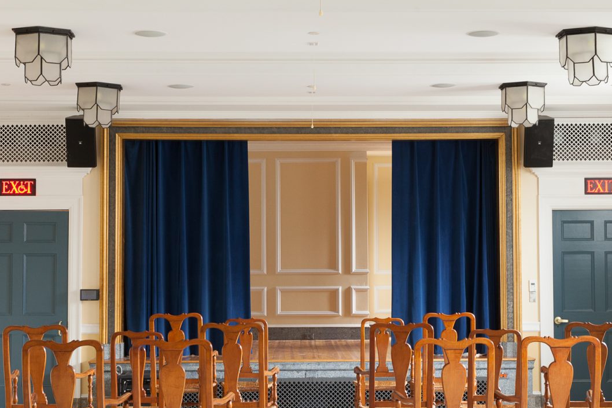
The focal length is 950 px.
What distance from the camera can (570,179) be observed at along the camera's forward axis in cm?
934

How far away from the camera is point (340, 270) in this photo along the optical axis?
11587 millimetres

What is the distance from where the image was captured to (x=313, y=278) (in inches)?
458

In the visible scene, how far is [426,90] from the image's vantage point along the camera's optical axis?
8388 mm

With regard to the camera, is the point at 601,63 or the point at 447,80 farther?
the point at 447,80

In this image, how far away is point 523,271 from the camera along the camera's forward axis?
9.38 meters

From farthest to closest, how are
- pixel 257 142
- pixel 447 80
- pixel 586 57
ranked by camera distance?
pixel 257 142, pixel 447 80, pixel 586 57

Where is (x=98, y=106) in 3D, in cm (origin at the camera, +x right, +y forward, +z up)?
(-175, 808, 82)

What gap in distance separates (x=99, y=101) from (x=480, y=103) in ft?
11.6

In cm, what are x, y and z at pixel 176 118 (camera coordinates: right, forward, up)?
(-128, 945, 84)

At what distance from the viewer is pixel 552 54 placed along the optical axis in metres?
6.85

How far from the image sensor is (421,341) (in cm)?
493

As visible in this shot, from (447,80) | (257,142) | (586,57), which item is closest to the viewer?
(586,57)

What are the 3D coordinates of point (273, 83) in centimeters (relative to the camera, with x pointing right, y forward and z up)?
(-28, 809, 103)

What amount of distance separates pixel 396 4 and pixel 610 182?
4.69 m

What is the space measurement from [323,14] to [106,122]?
3.19m

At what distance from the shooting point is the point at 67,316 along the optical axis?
936 cm

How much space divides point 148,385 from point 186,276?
112 centimetres

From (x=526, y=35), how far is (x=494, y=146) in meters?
3.50

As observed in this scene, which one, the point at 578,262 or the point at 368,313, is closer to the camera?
the point at 578,262

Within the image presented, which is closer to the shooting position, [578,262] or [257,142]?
[578,262]

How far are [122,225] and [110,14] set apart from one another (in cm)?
417

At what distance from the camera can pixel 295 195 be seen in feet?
38.2
